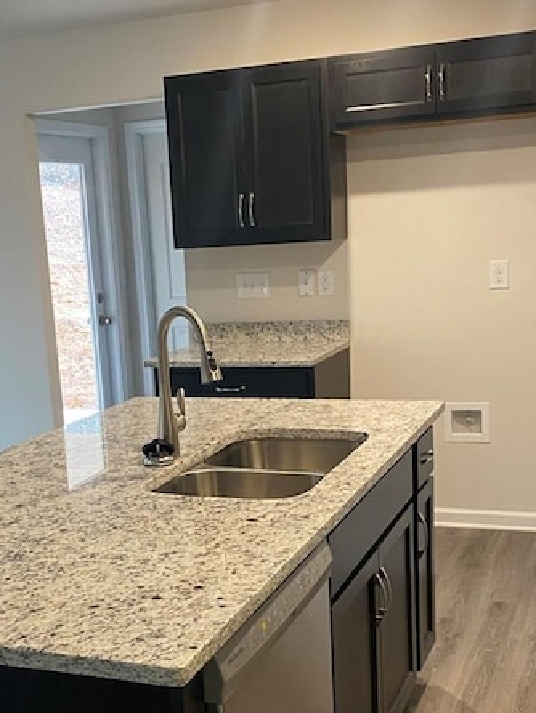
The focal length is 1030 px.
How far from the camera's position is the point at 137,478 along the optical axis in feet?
7.93

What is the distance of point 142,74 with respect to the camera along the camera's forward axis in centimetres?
508

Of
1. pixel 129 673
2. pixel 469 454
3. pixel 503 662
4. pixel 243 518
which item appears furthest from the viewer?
pixel 469 454

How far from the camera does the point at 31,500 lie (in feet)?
7.33

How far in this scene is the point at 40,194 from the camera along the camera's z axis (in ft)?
17.9

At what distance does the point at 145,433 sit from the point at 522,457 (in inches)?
92.5

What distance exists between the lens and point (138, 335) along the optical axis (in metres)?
6.77

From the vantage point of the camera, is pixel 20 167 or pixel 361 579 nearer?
pixel 361 579

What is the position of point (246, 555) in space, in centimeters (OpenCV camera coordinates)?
(-4, 35, 179)

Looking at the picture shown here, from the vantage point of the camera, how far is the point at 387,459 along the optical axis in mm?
2487

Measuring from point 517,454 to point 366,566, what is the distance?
8.38ft

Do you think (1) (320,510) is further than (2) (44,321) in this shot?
No

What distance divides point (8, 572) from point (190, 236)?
318 cm

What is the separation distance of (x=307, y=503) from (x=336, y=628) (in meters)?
0.28

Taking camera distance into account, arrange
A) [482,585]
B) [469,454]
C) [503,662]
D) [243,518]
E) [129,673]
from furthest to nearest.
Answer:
[469,454] > [482,585] > [503,662] > [243,518] > [129,673]

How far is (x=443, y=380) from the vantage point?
15.9 ft

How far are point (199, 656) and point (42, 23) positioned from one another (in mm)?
4210

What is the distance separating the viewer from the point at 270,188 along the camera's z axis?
4.62 meters

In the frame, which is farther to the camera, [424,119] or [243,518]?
[424,119]

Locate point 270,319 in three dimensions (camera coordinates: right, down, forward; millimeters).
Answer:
(8, -173, 5056)

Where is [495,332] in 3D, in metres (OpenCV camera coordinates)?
(1.01, -0.10, 4.72)

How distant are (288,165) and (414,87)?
0.61 meters

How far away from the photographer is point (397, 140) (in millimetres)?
4757
